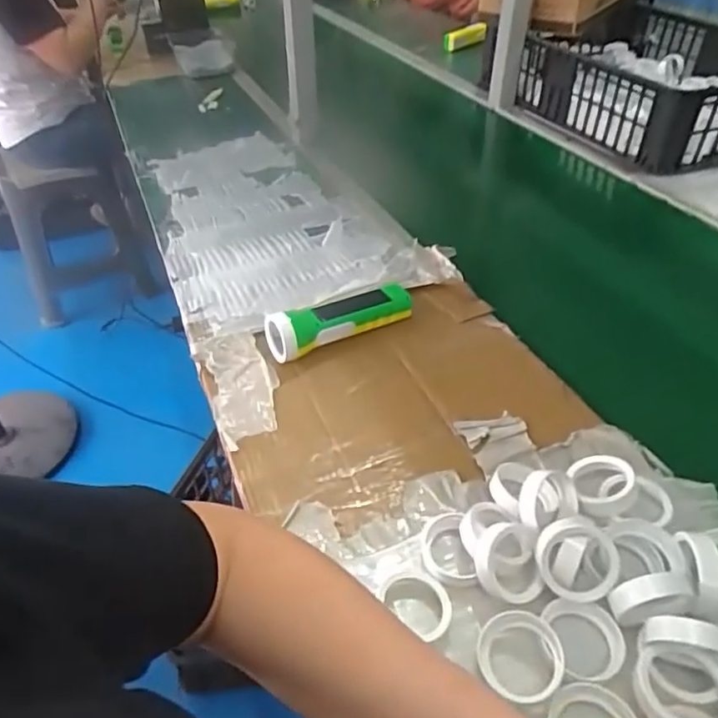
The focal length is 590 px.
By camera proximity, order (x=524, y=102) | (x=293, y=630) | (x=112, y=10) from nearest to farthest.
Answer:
1. (x=293, y=630)
2. (x=524, y=102)
3. (x=112, y=10)

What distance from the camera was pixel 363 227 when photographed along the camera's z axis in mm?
842

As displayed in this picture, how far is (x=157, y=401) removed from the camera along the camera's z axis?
1969 mm

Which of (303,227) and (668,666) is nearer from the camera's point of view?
(668,666)

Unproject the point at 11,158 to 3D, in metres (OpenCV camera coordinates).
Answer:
(-1.040, -0.597, 1.692)

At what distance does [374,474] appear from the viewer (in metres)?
0.532

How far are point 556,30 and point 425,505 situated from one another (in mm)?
1073

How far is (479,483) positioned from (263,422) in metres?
0.207

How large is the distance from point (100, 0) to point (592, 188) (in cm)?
138.0

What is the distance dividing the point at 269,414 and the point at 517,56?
1.029m

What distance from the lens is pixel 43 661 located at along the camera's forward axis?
20.6cm

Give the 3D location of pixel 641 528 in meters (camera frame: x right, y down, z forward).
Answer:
(0.212, 0.126, 0.464)

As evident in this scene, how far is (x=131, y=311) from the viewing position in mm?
1900

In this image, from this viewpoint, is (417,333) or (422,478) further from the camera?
(417,333)

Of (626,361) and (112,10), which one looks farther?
(112,10)

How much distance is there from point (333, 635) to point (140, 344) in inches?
69.10

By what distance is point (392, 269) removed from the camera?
766 mm

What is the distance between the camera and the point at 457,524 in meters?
0.482

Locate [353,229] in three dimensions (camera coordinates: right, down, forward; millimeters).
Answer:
(-9, -186, 839)

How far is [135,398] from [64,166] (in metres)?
0.775

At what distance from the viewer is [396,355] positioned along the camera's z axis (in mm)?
645

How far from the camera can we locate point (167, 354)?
190.8 centimetres

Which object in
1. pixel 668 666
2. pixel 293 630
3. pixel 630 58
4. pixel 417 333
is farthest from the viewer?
pixel 630 58
